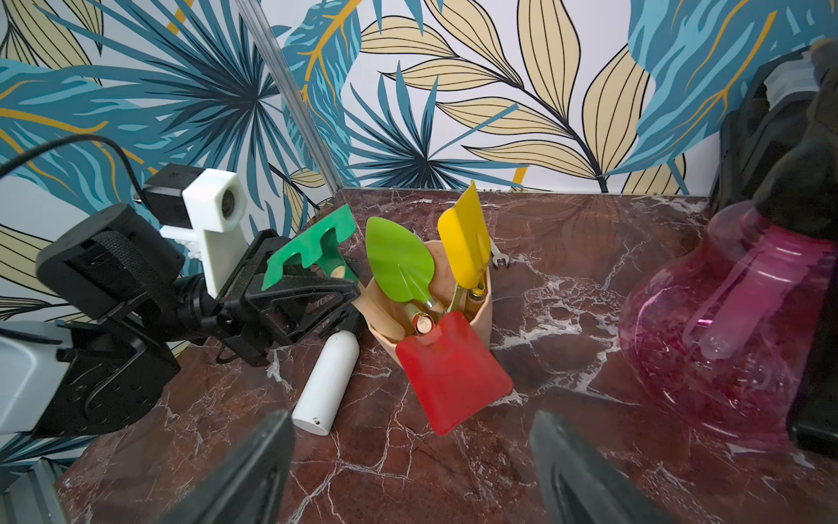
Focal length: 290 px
How far away along the pointing direction is the yellow scoop from the gripper fingertips? Use cm. No need to be exact.
Answer: 17 centimeters
If the gripper were to line up with the yellow scoop, would it shift left or right?
Answer: right
